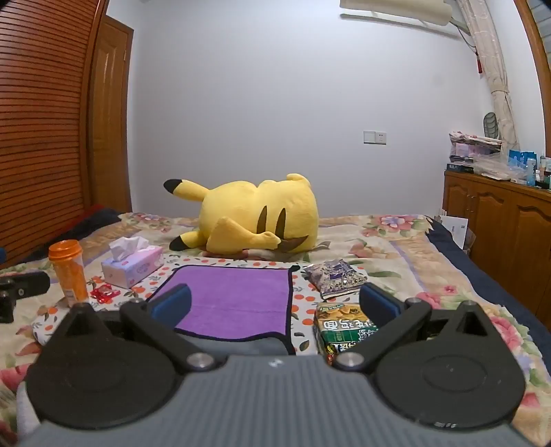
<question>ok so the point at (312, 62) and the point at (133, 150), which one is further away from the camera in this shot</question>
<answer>point at (133, 150)</answer>
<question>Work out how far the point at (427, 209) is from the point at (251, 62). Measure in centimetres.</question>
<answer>175</answer>
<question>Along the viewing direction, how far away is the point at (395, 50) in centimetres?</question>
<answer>145</answer>
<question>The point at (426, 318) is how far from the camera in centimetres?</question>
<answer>7</answer>
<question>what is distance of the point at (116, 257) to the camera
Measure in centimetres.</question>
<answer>52</answer>
